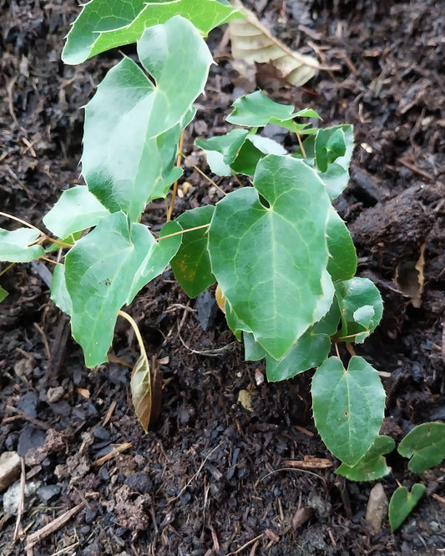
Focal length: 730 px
From one end to the other, the curled dry leaf at <142, 391> is roughly 4 cm.
Measured along its longest side, the larger of the small twig at <20, 500> and the green leaf at <272, 251> is the green leaf.
To grasp the small stone at <376, 507>, the gripper must open about 1 cm.
